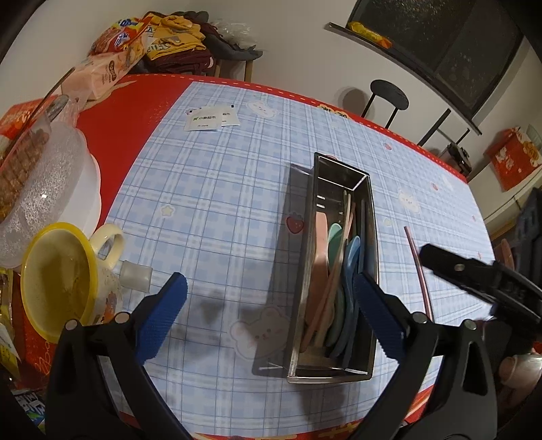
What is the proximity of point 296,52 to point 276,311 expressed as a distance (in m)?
1.199

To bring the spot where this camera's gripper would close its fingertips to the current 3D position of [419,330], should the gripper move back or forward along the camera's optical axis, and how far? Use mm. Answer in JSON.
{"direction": "back", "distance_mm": 76}

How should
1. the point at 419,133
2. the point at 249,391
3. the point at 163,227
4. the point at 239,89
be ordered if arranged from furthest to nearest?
1. the point at 419,133
2. the point at 239,89
3. the point at 163,227
4. the point at 249,391

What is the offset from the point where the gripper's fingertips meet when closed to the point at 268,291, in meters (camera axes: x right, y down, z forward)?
(-0.002, 0.046, 0.086)

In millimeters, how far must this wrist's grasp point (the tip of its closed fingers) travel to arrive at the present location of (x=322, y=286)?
103

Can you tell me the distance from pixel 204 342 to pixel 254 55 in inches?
39.80

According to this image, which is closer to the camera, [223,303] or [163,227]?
[223,303]

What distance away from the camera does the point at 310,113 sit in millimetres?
419

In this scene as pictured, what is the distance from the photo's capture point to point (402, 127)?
120.0 cm

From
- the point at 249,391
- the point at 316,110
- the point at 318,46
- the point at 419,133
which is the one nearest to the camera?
the point at 249,391

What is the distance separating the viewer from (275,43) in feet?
2.696

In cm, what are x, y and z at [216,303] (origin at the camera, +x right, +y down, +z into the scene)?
(-5.6, 8.8, 19.6)

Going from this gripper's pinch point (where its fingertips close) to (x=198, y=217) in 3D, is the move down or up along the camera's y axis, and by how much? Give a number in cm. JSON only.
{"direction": "up", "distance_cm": 3.5}

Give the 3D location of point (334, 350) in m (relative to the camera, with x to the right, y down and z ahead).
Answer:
(0.069, 0.145, 0.185)

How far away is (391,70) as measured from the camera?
853 millimetres

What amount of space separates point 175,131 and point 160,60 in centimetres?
36.3

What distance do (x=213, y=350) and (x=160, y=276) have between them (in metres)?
0.095

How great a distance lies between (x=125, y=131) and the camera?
27.2 centimetres

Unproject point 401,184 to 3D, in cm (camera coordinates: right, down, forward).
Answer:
(28.3, -7.2, 38.6)

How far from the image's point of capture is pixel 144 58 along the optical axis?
390 mm

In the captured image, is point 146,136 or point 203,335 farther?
point 146,136

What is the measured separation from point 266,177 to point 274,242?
0.321ft

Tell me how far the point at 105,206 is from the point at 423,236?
0.527 metres

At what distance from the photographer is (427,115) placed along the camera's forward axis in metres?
1.055

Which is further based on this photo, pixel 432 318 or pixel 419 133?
pixel 419 133

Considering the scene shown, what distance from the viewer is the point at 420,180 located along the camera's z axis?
0.425 meters

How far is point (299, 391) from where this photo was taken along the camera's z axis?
0.541 ft
